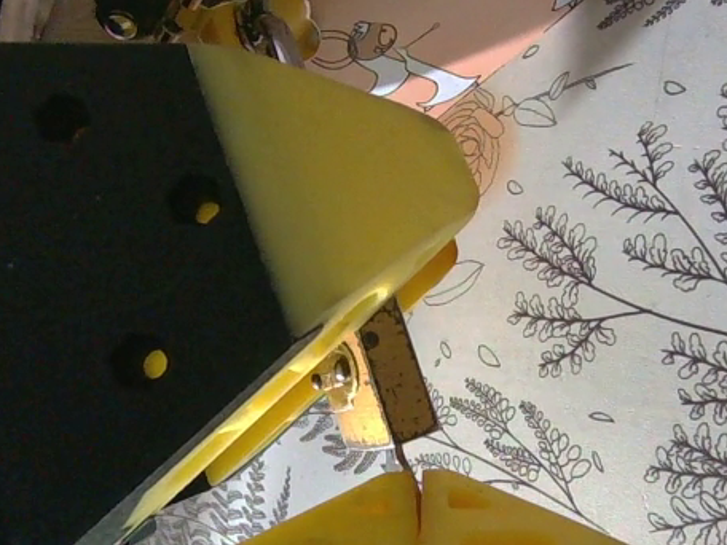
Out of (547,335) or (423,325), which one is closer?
(547,335)

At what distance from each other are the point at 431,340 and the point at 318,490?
6.3cm

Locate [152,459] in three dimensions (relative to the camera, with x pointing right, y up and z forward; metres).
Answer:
(-0.020, -0.018, 0.062)

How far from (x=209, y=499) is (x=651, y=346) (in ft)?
0.60

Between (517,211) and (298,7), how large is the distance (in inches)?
2.37

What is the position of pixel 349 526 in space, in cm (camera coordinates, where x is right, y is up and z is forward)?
(-0.2, -3.0, 7.3)

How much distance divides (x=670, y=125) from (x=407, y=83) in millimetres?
57

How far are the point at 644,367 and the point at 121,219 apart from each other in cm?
8.7

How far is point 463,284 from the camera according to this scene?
14.2 cm

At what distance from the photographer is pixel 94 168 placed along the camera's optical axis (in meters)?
0.07

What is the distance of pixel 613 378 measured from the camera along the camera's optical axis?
4.33 inches

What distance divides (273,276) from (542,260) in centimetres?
7.5

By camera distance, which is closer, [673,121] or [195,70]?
[195,70]

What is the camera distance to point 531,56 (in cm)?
13.3

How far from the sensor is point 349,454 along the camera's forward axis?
17.0cm

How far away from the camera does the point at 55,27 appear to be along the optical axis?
104mm

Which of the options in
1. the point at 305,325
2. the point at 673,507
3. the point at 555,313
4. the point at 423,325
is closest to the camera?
the point at 305,325

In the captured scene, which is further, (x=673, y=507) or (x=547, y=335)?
(x=547, y=335)

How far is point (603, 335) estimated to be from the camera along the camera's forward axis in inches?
4.42

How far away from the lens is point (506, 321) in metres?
0.13

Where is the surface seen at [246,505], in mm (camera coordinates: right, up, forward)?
(-39, -78, 213)

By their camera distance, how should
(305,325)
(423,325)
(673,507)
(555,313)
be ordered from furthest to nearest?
(423,325) → (555,313) → (673,507) → (305,325)

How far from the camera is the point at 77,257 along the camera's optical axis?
66 millimetres
